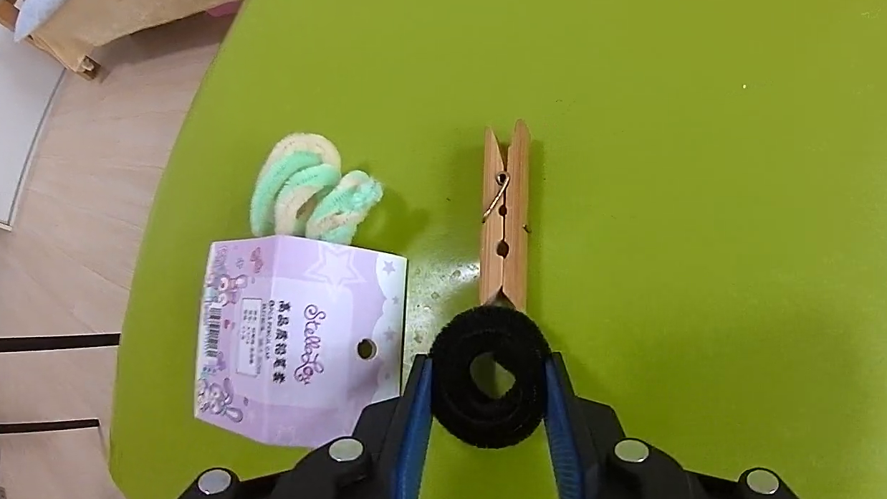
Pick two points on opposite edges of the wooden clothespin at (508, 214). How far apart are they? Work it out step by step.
True span ~ 1.3 cm
Endpoints: (483, 214), (527, 215)
Span in the image = sqrt((527 - 483)**2 + (215 - 214)**2) = 44 px
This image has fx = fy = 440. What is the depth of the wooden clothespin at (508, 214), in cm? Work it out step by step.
Depth = focal length * true span / span in the image = 440 * 1.3 / 44 = 13.0 cm
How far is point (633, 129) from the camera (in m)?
0.141
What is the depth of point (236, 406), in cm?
11.6
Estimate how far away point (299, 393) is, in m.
0.116
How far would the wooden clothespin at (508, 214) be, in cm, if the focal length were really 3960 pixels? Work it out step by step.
Depth = focal length * true span / span in the image = 3960 * 1.3 / 44 = 117.0 cm
